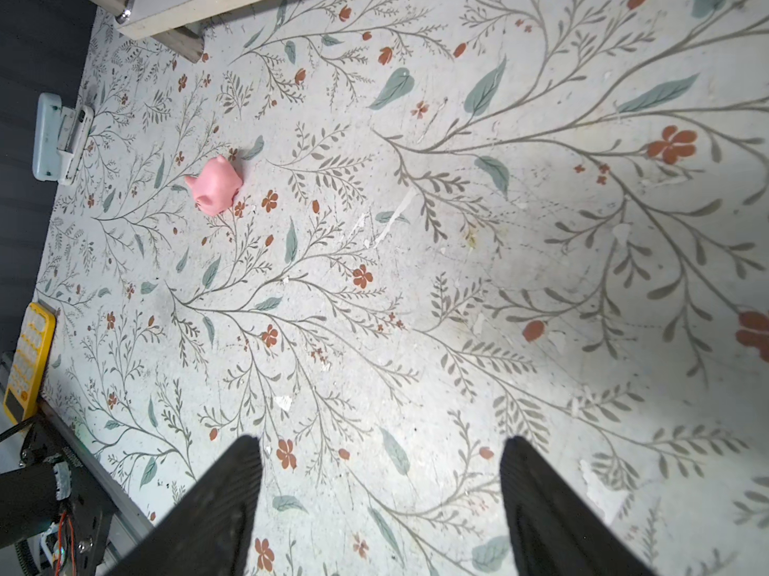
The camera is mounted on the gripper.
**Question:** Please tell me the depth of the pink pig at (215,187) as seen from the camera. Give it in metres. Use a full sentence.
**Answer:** The pink pig at (215,187) is at a depth of 0.277 metres.

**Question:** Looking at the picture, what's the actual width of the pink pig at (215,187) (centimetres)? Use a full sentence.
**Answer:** The width of the pink pig at (215,187) is 4.2 centimetres.

